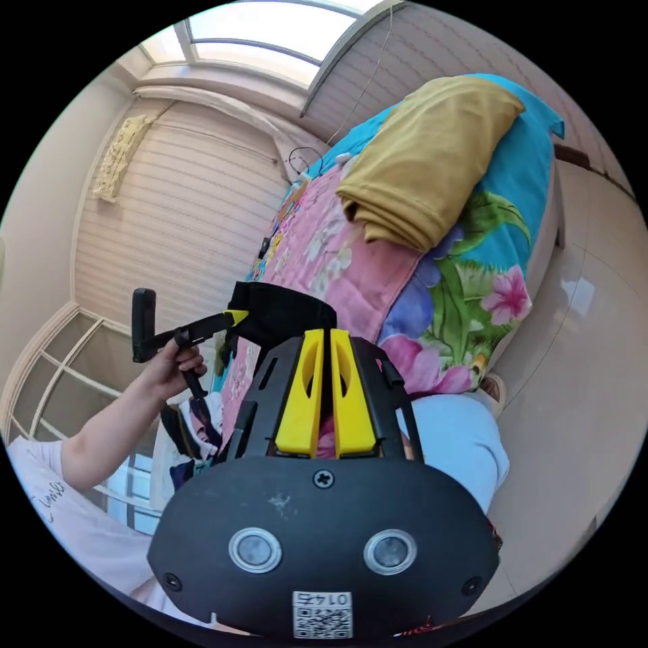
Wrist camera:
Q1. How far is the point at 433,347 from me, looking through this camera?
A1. About 0.6 ft

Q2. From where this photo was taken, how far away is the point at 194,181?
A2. About 4.2 ft

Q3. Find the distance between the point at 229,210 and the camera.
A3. About 5.4 ft

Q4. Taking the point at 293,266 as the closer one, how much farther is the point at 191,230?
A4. About 3.3 ft

